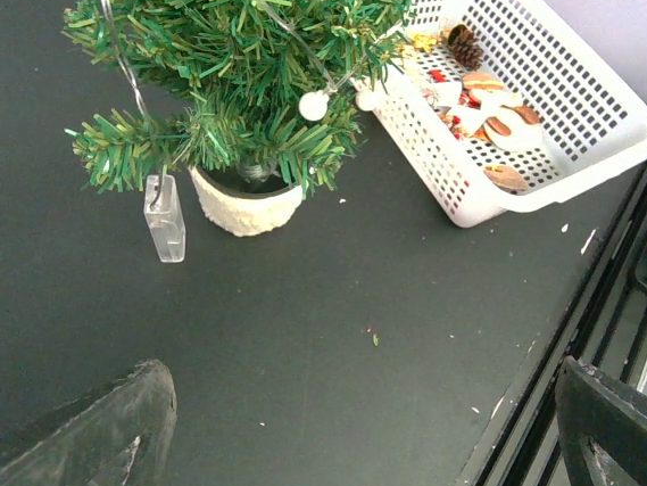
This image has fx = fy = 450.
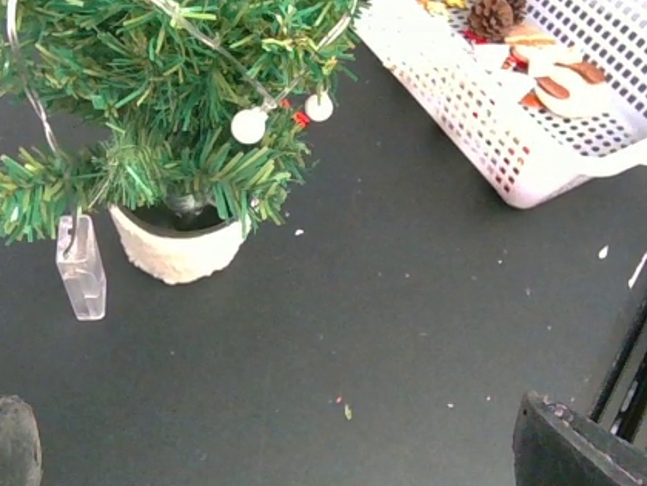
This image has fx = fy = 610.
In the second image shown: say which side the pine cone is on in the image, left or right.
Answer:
right
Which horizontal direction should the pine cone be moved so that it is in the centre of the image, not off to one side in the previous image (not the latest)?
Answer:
left
